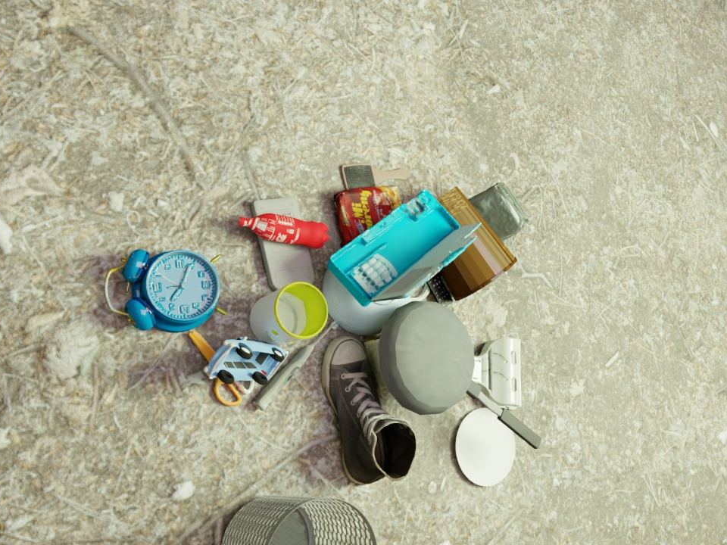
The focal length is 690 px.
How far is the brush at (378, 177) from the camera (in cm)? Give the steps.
Opposite edges: (341, 177), (409, 171)
Physical size parallel to the image plane ≈ 12.0 cm
Apparent size = √((409 − 341)² + (177 − 171)²) = 68 px
Depth = focal length × physical size ÷ apparent size = 690 × 12.0 ÷ 68 = 121.8 cm
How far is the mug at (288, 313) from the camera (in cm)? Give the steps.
Opposite edges: (249, 315), (328, 315)
Physical size parallel to the image plane ≈ 11.6 cm
Apparent size = 328 − 249 = 79 px
Depth = focal length × physical size ÷ apparent size = 690 × 11.6 ÷ 79 = 101.3 cm
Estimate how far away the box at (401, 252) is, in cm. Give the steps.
Opposite edges: (364, 306), (476, 222)
Physical size parallel to the image plane ≈ 21.8 cm
Apparent size = √((476 − 364)² + (306 − 222)²) = 140 px
Depth = focal length × physical size ÷ apparent size = 690 × 21.8 ÷ 140 = 107.4 cm
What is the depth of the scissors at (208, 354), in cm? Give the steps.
Opposite edges: (188, 335), (243, 399)
Physical size parallel to the image plane ≈ 12.3 cm
Apparent size = √((243 − 188)² + (399 − 335)²) = 84 px
Depth = focal length × physical size ÷ apparent size = 690 × 12.3 ÷ 84 = 101.0 cm
